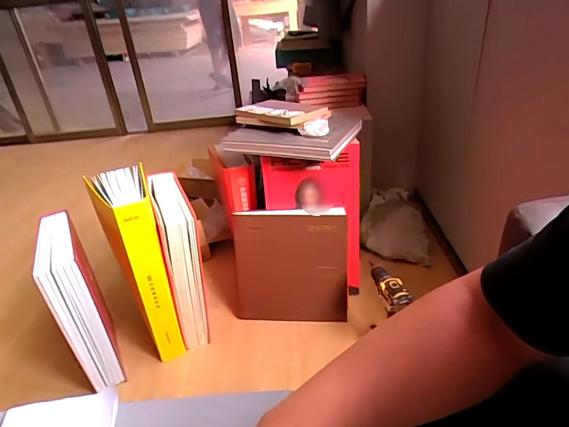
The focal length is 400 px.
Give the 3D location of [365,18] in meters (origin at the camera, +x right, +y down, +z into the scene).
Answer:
(0.247, -0.591, 1.201)

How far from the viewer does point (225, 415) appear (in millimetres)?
495

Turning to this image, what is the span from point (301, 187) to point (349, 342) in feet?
1.58

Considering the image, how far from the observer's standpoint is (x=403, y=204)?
1.58m

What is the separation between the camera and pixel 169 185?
3.841 feet

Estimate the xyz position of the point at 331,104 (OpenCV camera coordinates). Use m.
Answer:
(0.175, -0.408, 1.487)

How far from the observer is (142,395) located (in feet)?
3.62

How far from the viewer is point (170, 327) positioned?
1.12m

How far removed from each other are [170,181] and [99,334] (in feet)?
1.54

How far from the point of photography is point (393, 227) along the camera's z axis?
150.5 centimetres

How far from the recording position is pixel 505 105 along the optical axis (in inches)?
50.28

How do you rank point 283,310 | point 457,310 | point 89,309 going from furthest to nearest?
point 283,310 → point 89,309 → point 457,310

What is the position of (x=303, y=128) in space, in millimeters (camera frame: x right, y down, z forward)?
(51, -231, 1079)

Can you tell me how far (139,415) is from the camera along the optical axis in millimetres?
501

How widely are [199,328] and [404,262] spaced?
0.75 m

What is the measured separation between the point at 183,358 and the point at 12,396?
46.3 centimetres

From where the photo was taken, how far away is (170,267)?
1066 millimetres

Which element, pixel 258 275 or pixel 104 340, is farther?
pixel 258 275

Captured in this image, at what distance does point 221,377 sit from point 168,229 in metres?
0.49

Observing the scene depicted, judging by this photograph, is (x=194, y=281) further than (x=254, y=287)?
No

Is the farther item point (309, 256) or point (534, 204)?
point (309, 256)

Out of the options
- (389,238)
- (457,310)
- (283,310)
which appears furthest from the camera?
(389,238)

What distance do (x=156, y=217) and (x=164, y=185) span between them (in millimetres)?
193
